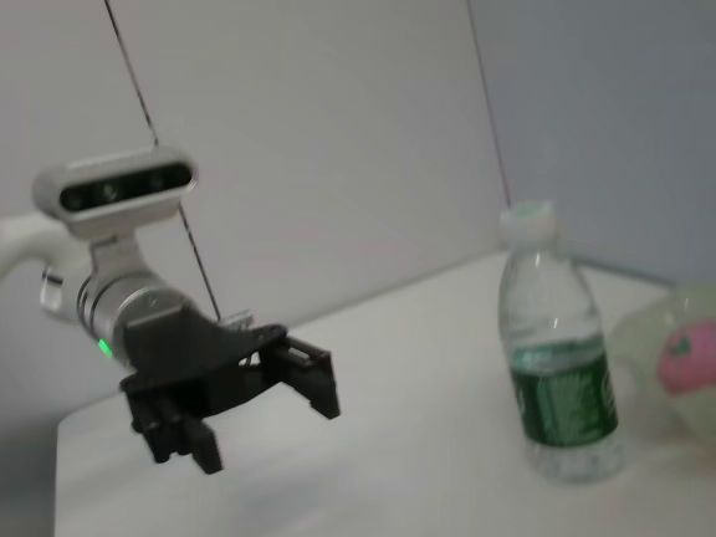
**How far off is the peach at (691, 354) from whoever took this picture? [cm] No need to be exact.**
49 centimetres

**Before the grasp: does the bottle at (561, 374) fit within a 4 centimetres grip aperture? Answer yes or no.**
No

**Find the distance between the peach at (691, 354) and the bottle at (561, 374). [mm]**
103 millimetres

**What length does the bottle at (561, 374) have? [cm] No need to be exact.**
18 centimetres

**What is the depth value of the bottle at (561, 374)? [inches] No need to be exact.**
18 inches

